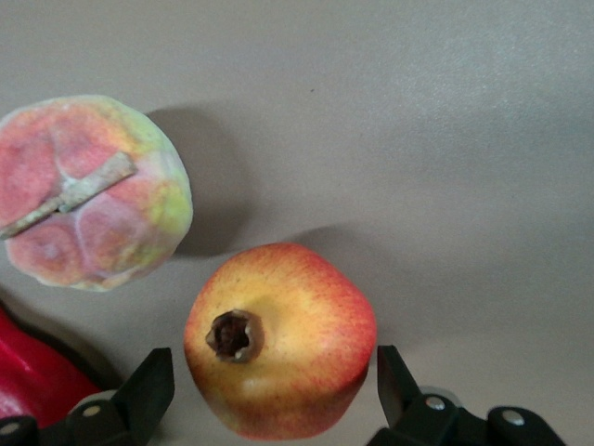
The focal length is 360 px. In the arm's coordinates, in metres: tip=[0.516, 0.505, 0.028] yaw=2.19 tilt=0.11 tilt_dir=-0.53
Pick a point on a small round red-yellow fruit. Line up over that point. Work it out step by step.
Small round red-yellow fruit: at (280, 339)
Where the gripper would land: (275, 355)
Error right in the image ≈ 0.009 m
Error up in the image ≈ 0.028 m
Image right, in the arm's axes = (cos(yaw), sin(yaw)) = (cos(2.19), sin(2.19)) = (-0.580, 0.814)
Image up, in the arm's axes = (-sin(yaw), cos(yaw)) = (-0.814, -0.580)
Move = error right * image right + error up * image up = 0.009 * (-0.580, 0.814) + 0.028 * (-0.814, -0.580) = (-0.028, -0.009) m
New position = tip + move = (0.516, 0.505) + (-0.028, -0.009) = (0.488, 0.496) m
Length of the move = sqrt((-0.028)^2 + (-0.009)^2) = 0.029 m
Lined up to begin with (within 0.02 m)? 0.029 >= 0.02, so no
